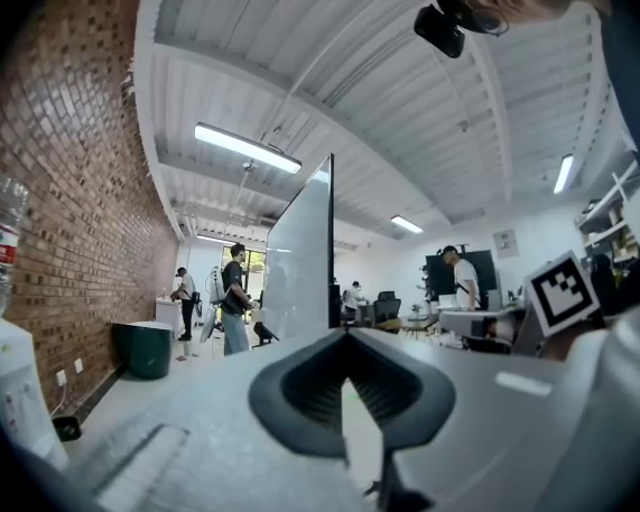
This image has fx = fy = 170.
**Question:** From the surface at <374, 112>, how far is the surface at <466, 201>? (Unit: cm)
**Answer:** 257

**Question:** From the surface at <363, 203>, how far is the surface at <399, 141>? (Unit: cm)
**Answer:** 140

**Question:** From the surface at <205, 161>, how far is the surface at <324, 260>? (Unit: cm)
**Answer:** 231

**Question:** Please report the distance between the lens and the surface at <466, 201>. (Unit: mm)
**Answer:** 2400

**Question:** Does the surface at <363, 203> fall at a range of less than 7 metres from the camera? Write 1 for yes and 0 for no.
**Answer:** 1

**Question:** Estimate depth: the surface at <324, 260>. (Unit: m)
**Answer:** 0.56

